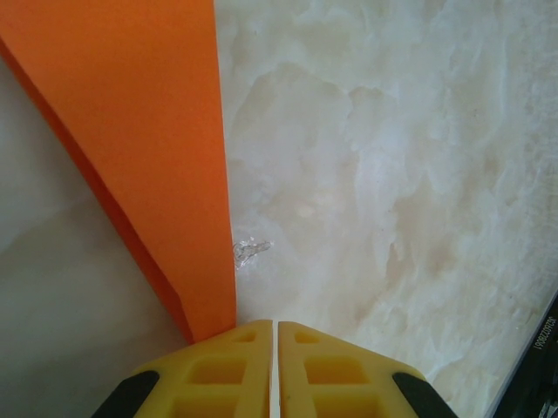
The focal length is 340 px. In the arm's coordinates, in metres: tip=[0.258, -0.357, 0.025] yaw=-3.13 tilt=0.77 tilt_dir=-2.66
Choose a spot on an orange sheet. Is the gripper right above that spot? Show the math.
Orange sheet: pixel (120, 73)
Where the gripper would land: (254, 324)
Offset right in the image ≈ -0.036 m
Offset up in the image ≈ 0.063 m
Image right, in the arm's axes = (cos(yaw), sin(yaw)) = (cos(-3.13), sin(-3.13)) = (-1.000, -0.012)
Image up, in the arm's axes = (-sin(yaw), cos(yaw)) = (0.012, -1.000)
Move = offset right * image right + offset up * image up = -0.036 * (-1.000, -0.012) + 0.063 * (0.012, -1.000) = (0.037, -0.063) m
New position = tip + move = (0.258, -0.357) + (0.037, -0.063) = (0.295, -0.420) m
Length of the move = sqrt(0.037^2 + (-0.063)^2) = 0.073 m
Lined up (within 0.02 m)? 0.073 >= 0.02, so no
